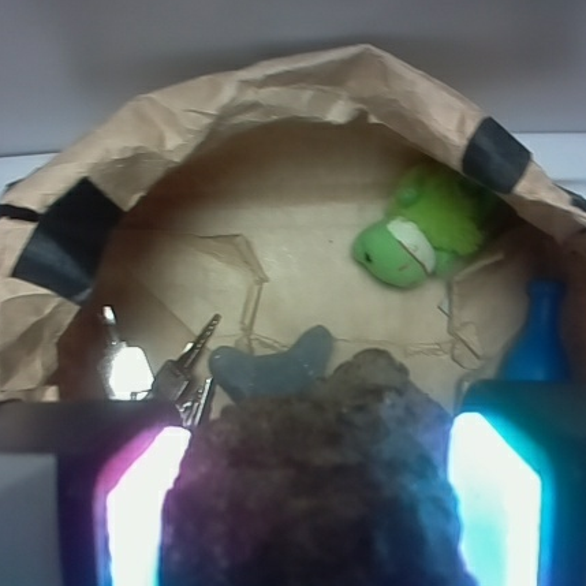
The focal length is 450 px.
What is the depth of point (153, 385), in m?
0.231
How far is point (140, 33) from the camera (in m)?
0.147
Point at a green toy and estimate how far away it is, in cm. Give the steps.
Pixel: (439, 219)
Endpoints: (390, 202), (463, 257)
Apparent size = √((463 − 390)² + (257 − 202)²) = 91 px
Physical size ≈ 4.3 cm
Depth = focal length × physical size / apparent size = 450 × 4.3 / 91 = 21.3 cm
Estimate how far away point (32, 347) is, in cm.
14.7
